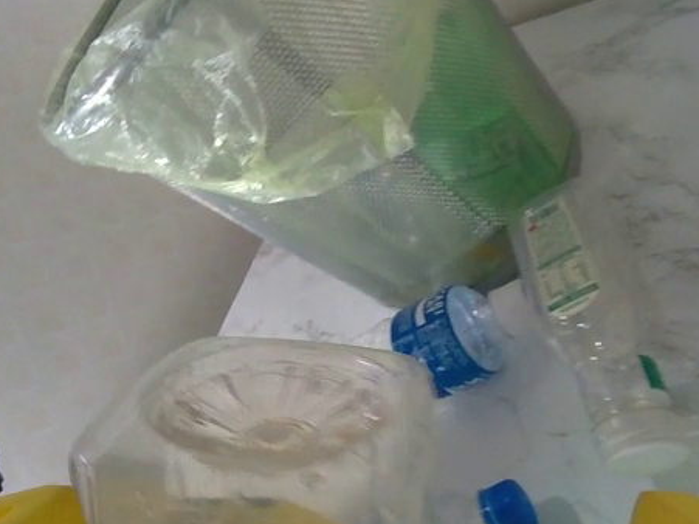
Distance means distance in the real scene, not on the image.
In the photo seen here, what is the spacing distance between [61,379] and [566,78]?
0.585 m

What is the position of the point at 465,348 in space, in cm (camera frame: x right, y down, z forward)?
(6.9, 5.1, 36.1)

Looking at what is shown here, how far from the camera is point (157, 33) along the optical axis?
261 millimetres

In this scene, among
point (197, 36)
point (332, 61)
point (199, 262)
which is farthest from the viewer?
point (199, 262)

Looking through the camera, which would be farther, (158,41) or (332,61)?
(332,61)

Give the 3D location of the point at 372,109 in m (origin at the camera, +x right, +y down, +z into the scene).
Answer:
(0.012, -0.075, 0.304)

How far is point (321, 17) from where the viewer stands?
0.270 metres

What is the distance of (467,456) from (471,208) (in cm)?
15.6

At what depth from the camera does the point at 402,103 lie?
30.6 cm

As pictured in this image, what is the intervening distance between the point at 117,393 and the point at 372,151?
0.519m

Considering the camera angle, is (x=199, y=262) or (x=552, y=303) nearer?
(x=552, y=303)

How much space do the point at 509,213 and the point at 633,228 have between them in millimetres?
76

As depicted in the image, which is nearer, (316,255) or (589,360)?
(589,360)

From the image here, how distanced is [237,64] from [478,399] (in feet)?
0.832

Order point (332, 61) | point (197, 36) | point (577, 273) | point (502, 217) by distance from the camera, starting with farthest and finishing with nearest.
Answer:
point (502, 217) > point (577, 273) > point (332, 61) > point (197, 36)

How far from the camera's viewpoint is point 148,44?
10.40 inches

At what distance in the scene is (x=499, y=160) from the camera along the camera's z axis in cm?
37.1

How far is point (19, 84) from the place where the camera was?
24.91 inches

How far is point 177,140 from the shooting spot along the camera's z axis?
0.304 metres

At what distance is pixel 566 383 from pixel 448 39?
20.6 cm

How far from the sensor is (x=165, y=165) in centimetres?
31.6

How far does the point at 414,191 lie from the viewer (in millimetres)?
355

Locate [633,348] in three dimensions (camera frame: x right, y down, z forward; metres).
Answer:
(0.139, 0.042, 0.295)
